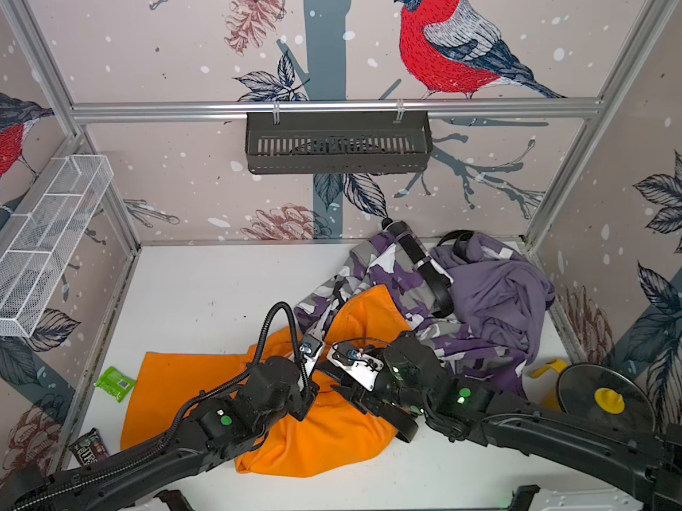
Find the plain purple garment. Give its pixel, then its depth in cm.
(502, 299), 101.3 cm
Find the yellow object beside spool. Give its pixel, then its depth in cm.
(558, 365), 84.9 cm
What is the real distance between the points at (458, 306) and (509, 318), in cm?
11.8
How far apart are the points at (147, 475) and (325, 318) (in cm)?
55.9
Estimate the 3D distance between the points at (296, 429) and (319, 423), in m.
0.05
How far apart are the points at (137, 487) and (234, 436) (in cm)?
13.1
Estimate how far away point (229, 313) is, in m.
1.07
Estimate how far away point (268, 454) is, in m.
0.76
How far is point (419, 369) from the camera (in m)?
0.57
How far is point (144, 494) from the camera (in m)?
0.50
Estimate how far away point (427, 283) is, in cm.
99.4
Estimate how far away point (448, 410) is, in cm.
58.1
